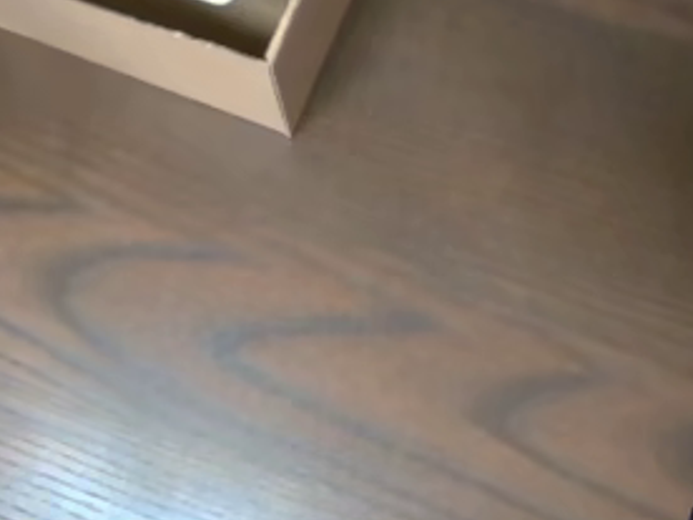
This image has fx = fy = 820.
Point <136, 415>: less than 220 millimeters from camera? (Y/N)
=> N
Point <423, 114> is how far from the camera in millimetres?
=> roughly 434 millimeters
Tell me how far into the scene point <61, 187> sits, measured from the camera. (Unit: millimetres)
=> roughly 431 millimeters
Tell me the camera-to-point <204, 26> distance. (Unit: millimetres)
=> roughly 442 millimeters
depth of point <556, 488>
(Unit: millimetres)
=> roughly 405 millimeters
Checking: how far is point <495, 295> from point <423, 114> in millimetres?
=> roughly 102 millimeters
